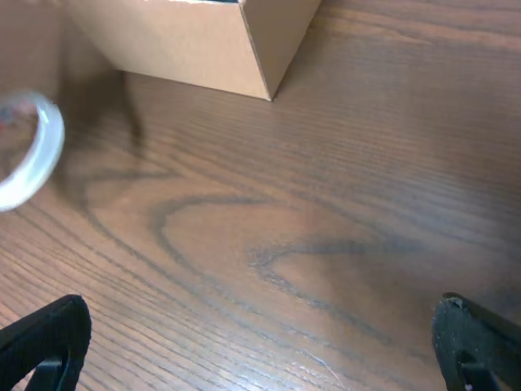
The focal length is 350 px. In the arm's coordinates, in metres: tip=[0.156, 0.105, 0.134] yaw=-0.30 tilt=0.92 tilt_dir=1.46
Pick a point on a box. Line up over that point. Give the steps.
Box: at (221, 43)
Where the gripper would land: (314, 350)
Offset right in the picture ≈ -0.052 m
Offset up in the picture ≈ 0.215 m
Picture right, in the arm's axes = (cos(yaw), sin(yaw)) = (cos(-0.30), sin(-0.30)) = (0.955, -0.296)
Picture up, in the arm's axes = (-sin(yaw), cos(yaw)) = (0.296, 0.955)
Move = offset right · picture right + offset up · picture up = -0.052 · (0.955, -0.296) + 0.215 · (0.296, 0.955) = (0.014, 0.221) m
Target = tip + move = (0.156, 0.105) + (0.014, 0.221) = (0.170, 0.326) m
Distance to move = √(0.014² + 0.221²) = 0.221 m
Lined up to begin with (within 0.02 m)? 0.221 ≥ 0.02, so no
